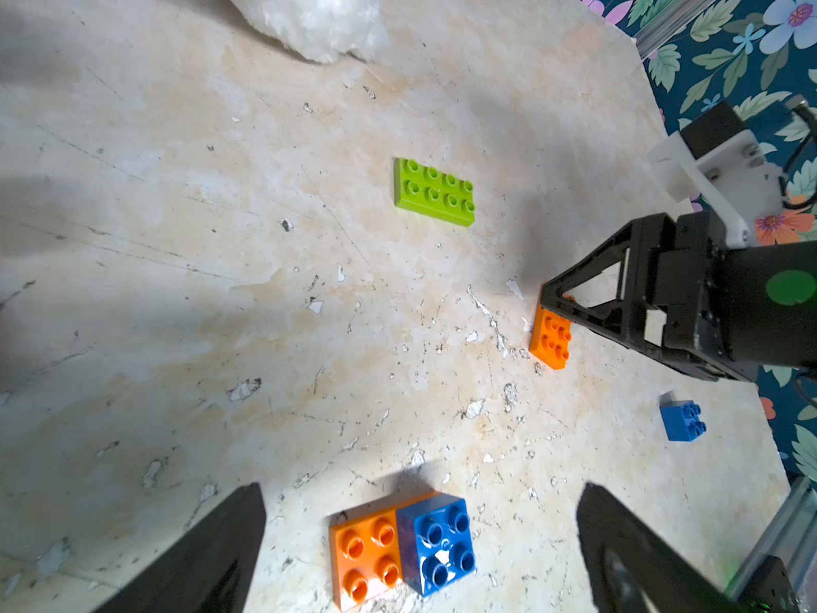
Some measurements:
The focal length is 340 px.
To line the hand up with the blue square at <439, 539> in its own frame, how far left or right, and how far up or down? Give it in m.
To line the gripper up with the blue square at <439, 539> in its own frame, it should move 0.006 m right and 0.077 m down.
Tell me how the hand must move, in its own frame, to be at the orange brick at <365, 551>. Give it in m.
The gripper should go 0.029 m left, 0.084 m down and 0.035 m forward.
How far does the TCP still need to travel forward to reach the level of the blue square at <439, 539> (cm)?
The blue square at <439, 539>: 3.7 cm.
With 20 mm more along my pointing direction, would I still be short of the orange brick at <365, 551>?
yes
